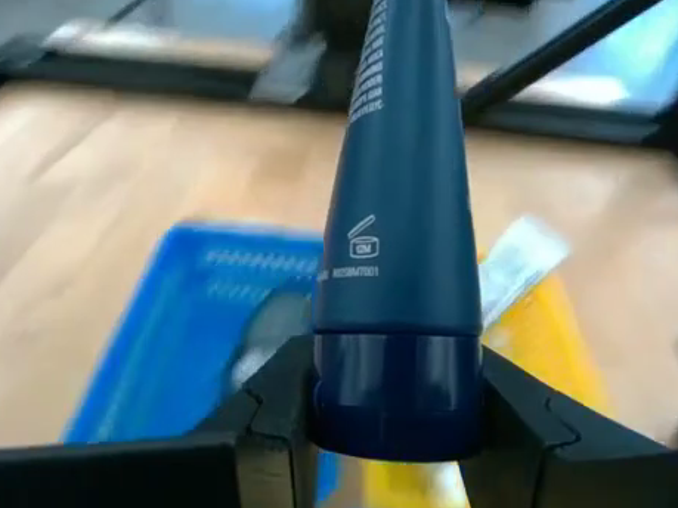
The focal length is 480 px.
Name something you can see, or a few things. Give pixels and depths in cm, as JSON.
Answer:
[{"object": "dark blue tube", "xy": [402, 214], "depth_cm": 8.4}]

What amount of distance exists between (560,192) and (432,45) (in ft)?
1.301

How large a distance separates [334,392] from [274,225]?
0.317 meters

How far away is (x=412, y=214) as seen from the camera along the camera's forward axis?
84 millimetres

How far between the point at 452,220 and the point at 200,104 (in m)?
0.491

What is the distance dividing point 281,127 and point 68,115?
21.4 centimetres

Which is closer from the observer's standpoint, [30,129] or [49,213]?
[49,213]

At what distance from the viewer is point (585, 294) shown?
1.166 ft

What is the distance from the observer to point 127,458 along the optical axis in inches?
1.40

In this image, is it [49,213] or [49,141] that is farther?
[49,141]

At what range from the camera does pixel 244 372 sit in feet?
0.805

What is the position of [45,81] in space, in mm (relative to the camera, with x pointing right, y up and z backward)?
(-318, 186, -516)

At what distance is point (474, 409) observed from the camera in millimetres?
76

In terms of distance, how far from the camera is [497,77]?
484mm

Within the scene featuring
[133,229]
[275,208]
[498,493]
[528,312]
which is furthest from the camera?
[275,208]

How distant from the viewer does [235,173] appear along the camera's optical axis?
0.434 meters

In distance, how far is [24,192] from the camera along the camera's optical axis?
1.285 ft

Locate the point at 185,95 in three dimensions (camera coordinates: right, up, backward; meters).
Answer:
(-0.165, 0.170, -0.516)
